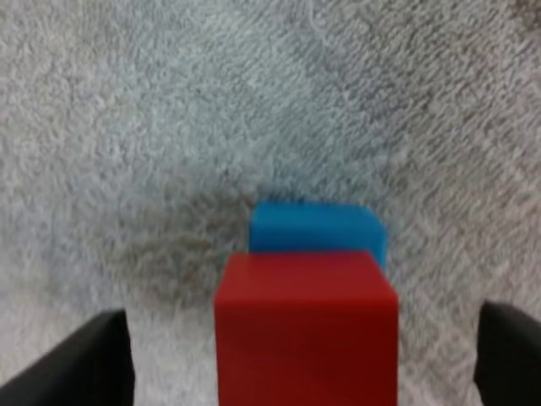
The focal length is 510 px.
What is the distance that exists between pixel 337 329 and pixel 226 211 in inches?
2.96

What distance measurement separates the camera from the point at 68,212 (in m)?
0.18

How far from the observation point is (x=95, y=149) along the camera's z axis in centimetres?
17.9

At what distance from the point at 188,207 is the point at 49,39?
7.2 centimetres

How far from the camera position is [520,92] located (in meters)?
0.18

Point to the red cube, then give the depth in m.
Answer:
(304, 326), 0.121 m

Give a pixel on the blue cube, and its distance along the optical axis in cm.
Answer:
[317,228], 15.8 cm

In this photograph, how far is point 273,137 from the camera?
17.8 centimetres

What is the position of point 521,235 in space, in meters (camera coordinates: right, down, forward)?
(0.088, 0.009, 0.187)

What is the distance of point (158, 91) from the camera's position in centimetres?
17.5

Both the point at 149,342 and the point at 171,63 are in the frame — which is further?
the point at 149,342

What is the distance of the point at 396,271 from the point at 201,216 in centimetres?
7.4

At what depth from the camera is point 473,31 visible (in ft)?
0.56

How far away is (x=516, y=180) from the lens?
182 millimetres

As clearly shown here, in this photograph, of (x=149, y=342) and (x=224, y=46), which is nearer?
(x=224, y=46)

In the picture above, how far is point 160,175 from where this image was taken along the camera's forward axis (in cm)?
18.1

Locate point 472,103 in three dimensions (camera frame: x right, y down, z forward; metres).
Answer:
(0.067, -0.037, 0.177)

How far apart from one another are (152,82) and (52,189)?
5.2 centimetres
